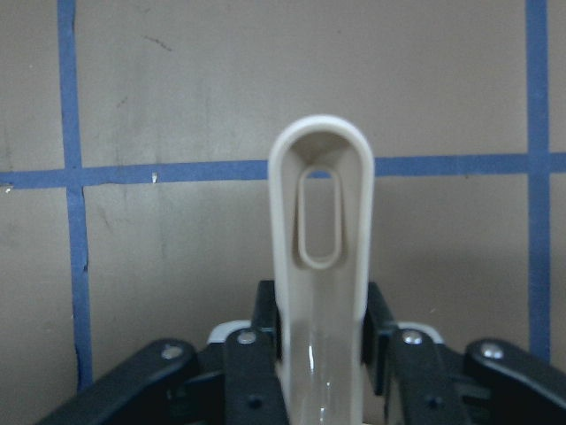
Of the point at (x=89, y=109) and the point at (x=282, y=349), the shallower in depth is the point at (x=282, y=349).
Looking through the camera, the point at (x=172, y=149) is about 216 millimetres away.
The point at (x=129, y=45) and the point at (x=250, y=150) sit about 87 millimetres from each other.
The actual distance between the point at (x=89, y=109) and the point at (x=196, y=285) is close to 112 millimetres.
Relative to the camera, the point at (x=250, y=150) sits at a depth of 211 millimetres.
The estimated depth of the point at (x=196, y=285) from the camera is 215 millimetres.
From the lens, the point at (x=129, y=45) is about 218 millimetres away.
